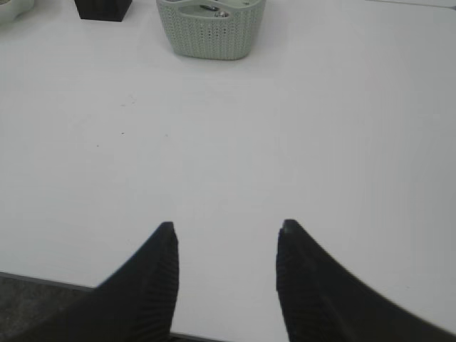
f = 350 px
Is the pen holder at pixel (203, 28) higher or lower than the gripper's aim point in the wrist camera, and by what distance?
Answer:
Up: 3.5 centimeters
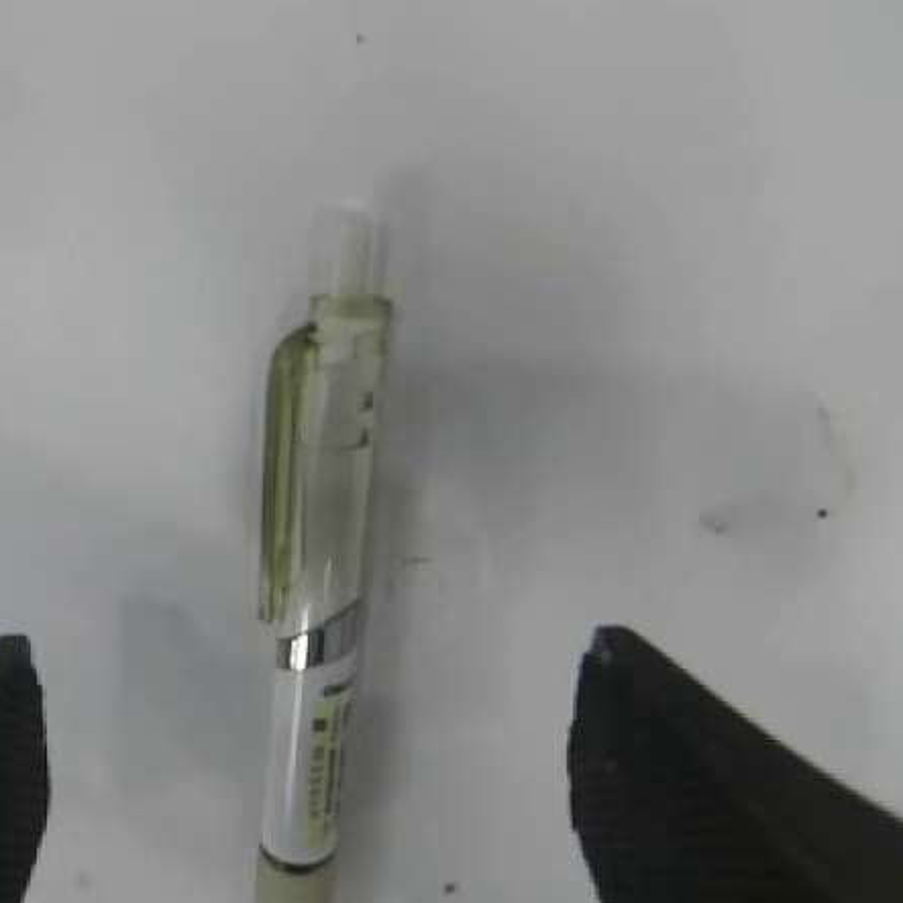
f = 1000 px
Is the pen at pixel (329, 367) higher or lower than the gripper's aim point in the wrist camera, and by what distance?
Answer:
Up: 2.9 centimeters
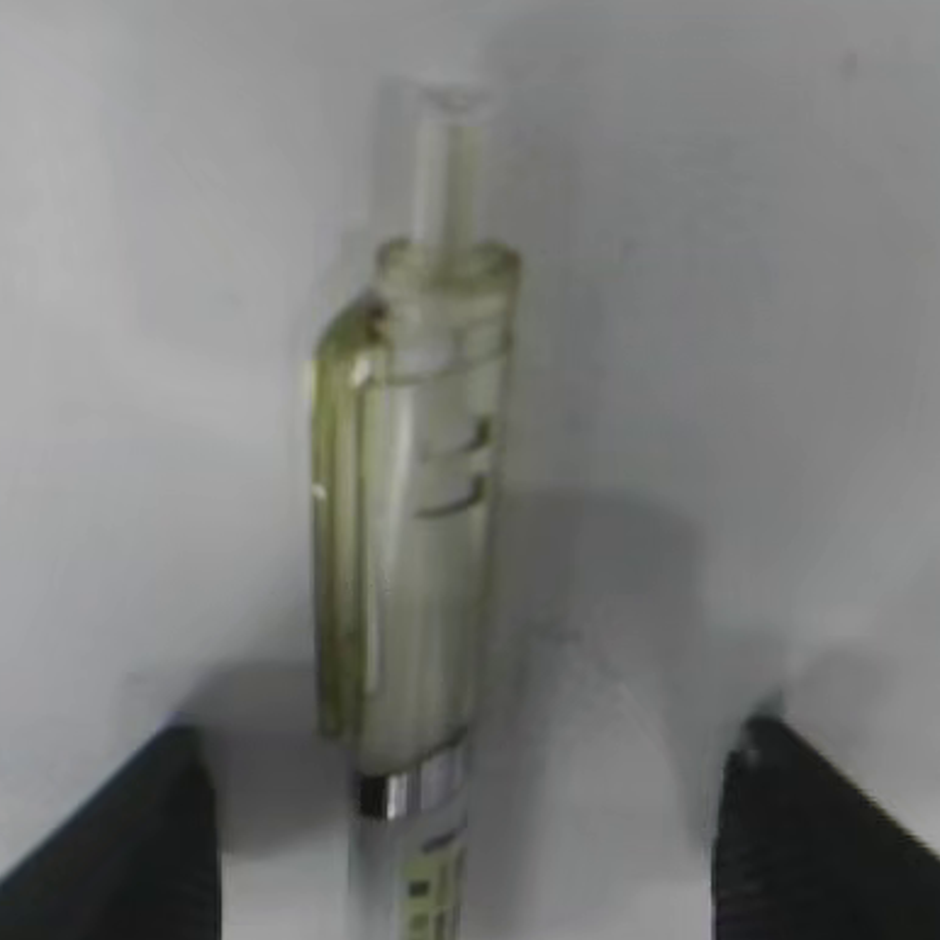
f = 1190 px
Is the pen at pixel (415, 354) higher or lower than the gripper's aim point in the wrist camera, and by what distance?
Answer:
Up: 4.7 centimeters
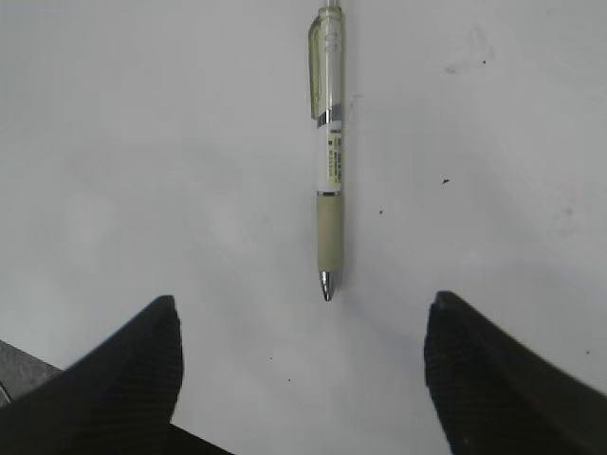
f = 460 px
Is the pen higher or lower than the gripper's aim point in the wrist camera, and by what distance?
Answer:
Up: 5.6 centimeters
